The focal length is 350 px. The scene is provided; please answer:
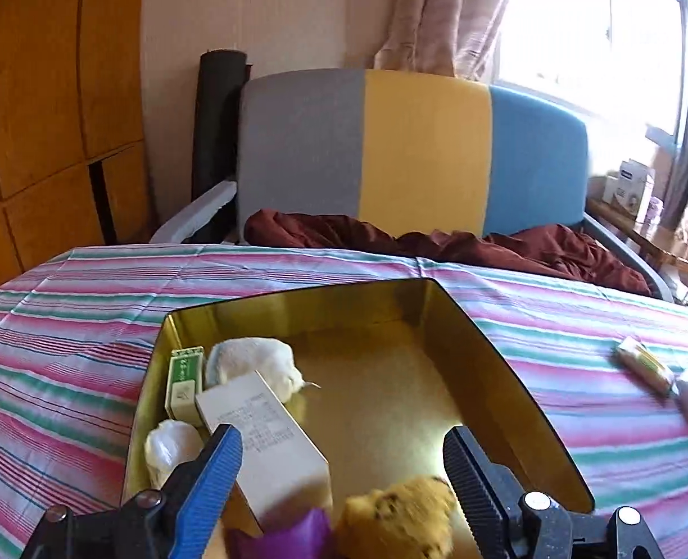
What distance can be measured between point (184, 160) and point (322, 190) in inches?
26.15

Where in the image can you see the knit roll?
(253, 362)

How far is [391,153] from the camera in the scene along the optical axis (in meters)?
0.94

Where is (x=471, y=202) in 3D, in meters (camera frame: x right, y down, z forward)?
(0.373, -0.237, 0.956)

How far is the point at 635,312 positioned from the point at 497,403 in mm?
424

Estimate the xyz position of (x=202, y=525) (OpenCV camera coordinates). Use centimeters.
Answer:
(-3.7, 6.0, 6.5)

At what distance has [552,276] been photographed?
1.692 ft

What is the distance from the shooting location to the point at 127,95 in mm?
980

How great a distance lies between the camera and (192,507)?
0.211ft

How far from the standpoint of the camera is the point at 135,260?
511 millimetres

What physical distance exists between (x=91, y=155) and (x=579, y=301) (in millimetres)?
1334

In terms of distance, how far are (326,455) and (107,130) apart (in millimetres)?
1260

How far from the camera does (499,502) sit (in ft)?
0.21

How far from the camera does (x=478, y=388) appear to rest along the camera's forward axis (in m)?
0.28

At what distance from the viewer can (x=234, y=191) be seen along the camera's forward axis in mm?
988

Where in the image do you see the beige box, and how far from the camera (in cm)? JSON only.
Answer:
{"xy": [261, 437], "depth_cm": 17.8}

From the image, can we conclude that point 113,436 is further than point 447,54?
No

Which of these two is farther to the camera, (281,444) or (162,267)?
(162,267)

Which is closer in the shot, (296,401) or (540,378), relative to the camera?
(296,401)
